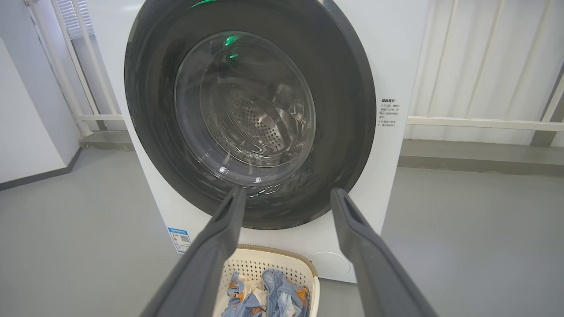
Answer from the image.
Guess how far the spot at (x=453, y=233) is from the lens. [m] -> Around 0.715 metres.
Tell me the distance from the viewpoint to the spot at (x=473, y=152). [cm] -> About 112.0 centimetres.
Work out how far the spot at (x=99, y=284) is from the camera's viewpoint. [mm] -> It's 598 millimetres away.
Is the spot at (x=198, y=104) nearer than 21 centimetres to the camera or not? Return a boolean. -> false
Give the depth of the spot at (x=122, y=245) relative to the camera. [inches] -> Its depth is about 28.9 inches.
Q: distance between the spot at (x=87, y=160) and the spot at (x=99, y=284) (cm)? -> Around 113.3 centimetres, point to point.
